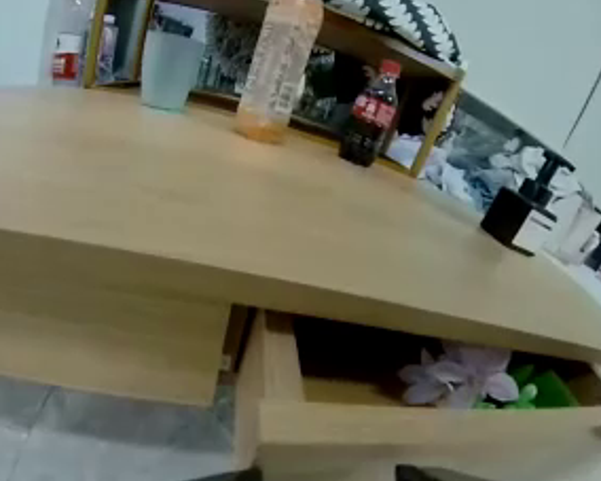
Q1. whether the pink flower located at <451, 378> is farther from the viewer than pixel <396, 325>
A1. Yes.

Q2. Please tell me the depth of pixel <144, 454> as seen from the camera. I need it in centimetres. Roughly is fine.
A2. 41 cm.

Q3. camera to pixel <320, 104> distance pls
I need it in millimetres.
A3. 964 mm.

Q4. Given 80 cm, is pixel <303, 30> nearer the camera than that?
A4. Yes.

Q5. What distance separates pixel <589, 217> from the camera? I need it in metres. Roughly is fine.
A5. 1.00 m.

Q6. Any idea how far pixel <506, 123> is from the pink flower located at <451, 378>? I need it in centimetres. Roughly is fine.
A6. 127 cm.

